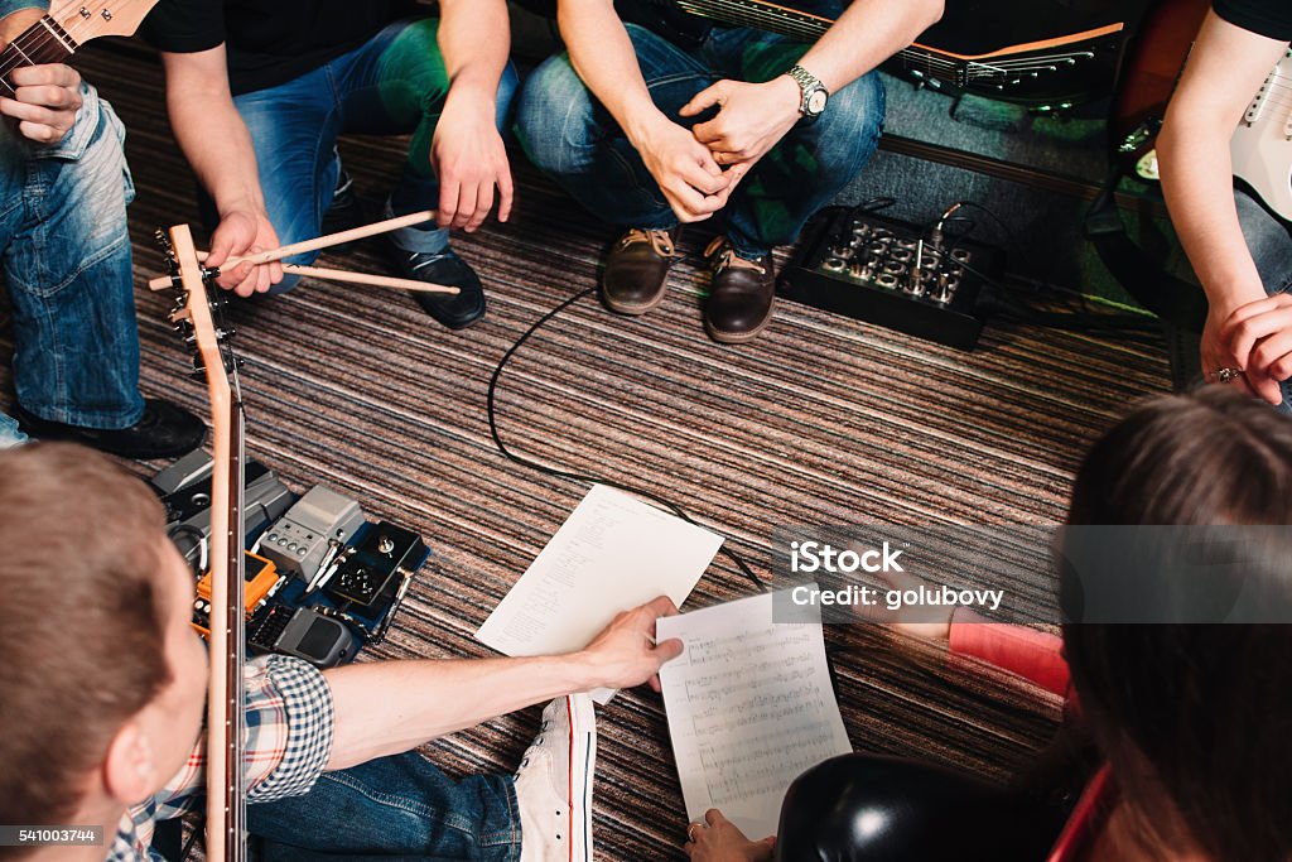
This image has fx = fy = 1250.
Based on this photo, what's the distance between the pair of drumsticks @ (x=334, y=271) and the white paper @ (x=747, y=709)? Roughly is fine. 0.8 m.
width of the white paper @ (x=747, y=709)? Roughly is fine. 0.2 m.
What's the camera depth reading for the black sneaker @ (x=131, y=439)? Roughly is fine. 1.8 m.
